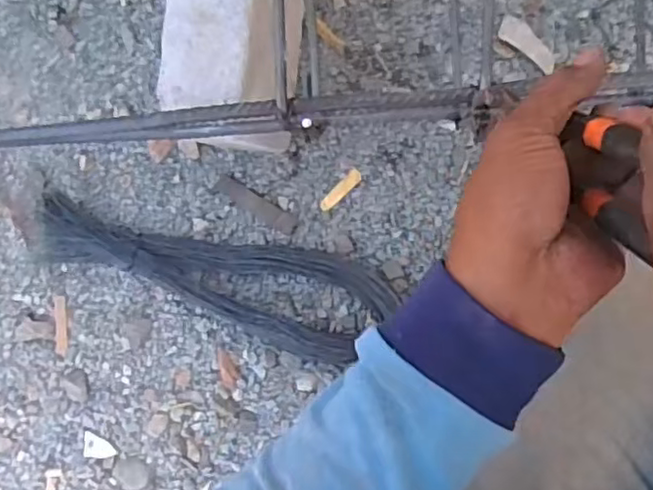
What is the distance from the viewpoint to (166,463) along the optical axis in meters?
0.75

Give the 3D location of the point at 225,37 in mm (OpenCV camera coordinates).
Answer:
(-81, -166, 518)

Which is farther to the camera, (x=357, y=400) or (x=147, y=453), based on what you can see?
(x=147, y=453)

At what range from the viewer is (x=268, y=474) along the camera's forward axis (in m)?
0.31

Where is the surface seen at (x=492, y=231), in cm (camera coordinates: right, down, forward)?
(7.1, -0.6, 28.2)

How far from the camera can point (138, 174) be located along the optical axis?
0.74 meters

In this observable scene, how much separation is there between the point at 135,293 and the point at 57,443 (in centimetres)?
21.0

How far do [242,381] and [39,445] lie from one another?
269mm

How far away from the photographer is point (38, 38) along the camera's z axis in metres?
0.74

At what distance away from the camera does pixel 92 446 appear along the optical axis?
76.0cm

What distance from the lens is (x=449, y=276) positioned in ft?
0.93

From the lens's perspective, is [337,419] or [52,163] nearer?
[337,419]

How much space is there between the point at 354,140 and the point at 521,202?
17.64 inches

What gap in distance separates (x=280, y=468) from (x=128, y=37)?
575mm

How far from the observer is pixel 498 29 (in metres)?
0.68

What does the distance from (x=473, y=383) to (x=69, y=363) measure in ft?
2.01

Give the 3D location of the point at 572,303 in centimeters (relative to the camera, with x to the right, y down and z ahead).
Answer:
(10.3, 2.5, 27.9)

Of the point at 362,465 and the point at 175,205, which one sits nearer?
the point at 362,465

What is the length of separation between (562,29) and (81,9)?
52.9cm

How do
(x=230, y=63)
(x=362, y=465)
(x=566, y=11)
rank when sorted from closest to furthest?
(x=362, y=465), (x=230, y=63), (x=566, y=11)

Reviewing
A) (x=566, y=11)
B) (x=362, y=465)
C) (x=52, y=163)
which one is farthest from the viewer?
(x=52, y=163)

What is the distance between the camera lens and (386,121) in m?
0.71

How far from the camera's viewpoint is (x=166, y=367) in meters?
0.74
